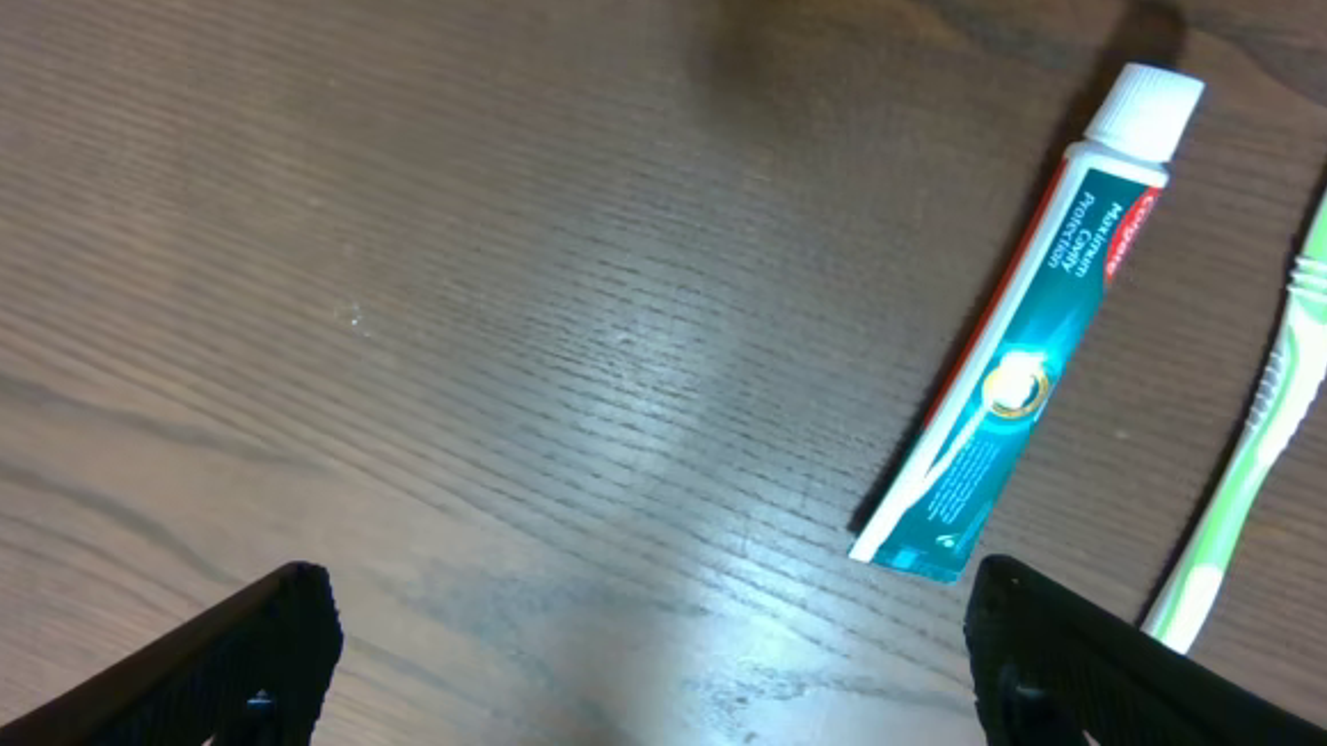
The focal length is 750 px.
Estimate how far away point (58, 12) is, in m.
0.23
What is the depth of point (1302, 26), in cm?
16.3
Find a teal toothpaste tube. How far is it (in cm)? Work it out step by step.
Location: (918, 536)
Edge pixels: (902, 568), (1170, 71)
Apparent size = √((1170 - 902)² + (568 - 71)²) = 565 px
Actual size ≈ 14.2 cm
Distance = focal length · actual size / apparent size = 750 · 14.2 / 565 = 18.8 cm
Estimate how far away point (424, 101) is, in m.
0.21
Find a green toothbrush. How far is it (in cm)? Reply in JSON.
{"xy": [1309, 337], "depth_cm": 17.2}
